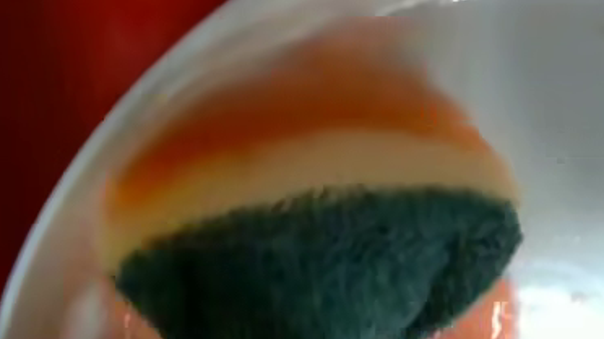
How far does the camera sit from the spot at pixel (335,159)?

8.3 centimetres

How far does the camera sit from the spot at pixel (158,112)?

8.4 centimetres

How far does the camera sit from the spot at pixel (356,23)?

8.2 centimetres

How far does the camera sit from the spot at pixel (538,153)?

9.1 centimetres

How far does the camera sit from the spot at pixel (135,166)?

8.5 centimetres

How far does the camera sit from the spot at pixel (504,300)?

9.9 centimetres

